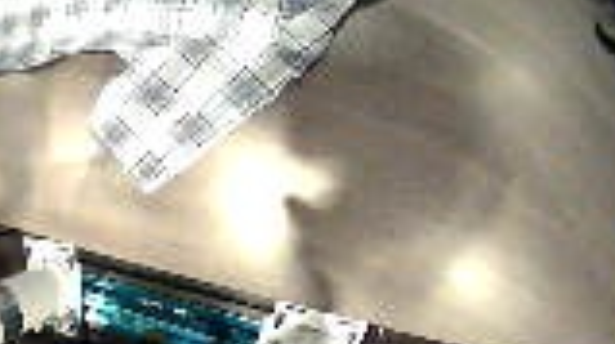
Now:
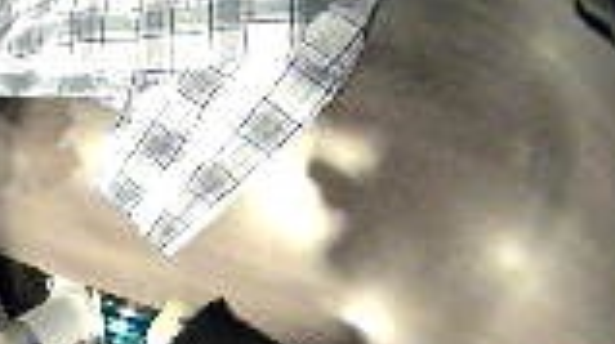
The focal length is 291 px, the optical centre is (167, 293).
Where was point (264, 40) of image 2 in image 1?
[254, 25]
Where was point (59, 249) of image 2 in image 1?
[47, 209]
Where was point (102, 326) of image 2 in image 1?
[78, 299]
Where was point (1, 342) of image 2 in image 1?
out of view
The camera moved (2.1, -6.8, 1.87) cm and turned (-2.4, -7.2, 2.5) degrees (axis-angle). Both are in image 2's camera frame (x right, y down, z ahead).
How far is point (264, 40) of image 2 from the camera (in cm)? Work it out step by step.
Match in image 1: (254, 25)
Lens distortion: too large to triangulate
Depth by eye ~ 16.2 cm
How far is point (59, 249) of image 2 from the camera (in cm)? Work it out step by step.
Match in image 1: (47, 209)
Lens distortion: too large to triangulate
Depth by eye ~ 37.3 cm
